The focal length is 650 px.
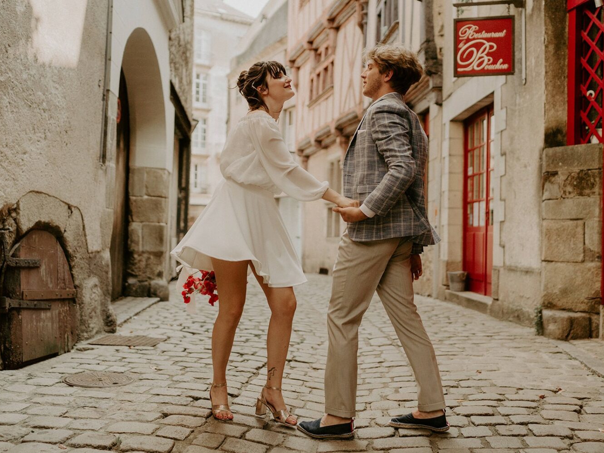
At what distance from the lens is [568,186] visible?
5261mm

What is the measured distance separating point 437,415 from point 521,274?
3.71 metres

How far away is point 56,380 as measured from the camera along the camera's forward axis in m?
3.51

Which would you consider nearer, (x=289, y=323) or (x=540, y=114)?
(x=289, y=323)

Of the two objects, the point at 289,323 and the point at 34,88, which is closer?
the point at 289,323

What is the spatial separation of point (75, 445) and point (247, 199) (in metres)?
1.22

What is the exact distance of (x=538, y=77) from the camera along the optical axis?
5.76 meters

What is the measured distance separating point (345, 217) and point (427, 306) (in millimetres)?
5693

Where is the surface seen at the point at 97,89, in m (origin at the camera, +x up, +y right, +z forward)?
(1.10, -1.64, 5.17)

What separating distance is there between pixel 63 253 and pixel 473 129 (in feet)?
19.3

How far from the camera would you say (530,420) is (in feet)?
9.80

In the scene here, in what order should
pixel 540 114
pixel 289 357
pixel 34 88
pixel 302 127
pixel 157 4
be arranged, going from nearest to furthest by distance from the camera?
pixel 34 88 → pixel 289 357 → pixel 540 114 → pixel 157 4 → pixel 302 127

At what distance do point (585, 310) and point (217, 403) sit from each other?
11.5ft

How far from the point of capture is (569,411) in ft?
10.3

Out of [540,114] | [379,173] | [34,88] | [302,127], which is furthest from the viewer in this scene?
[302,127]

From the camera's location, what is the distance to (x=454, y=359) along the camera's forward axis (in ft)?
14.9

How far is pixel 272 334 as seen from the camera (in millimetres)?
2928

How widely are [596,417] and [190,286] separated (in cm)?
199

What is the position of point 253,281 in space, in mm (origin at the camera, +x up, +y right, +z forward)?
(-1125, -973, 13156)

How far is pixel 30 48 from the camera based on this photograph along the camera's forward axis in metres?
3.88

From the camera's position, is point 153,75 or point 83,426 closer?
point 83,426

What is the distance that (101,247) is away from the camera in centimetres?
532

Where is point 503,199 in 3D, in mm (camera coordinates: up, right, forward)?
(283, 2082, 6756)
